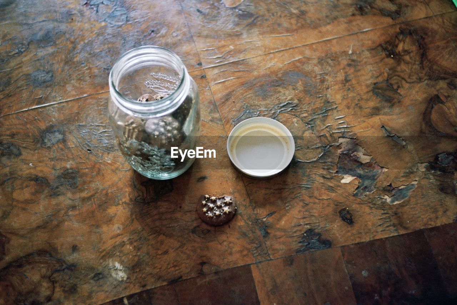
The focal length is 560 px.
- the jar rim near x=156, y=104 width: 81 mm.
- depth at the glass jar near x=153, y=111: 567 mm.
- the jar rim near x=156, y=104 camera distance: 561 mm.
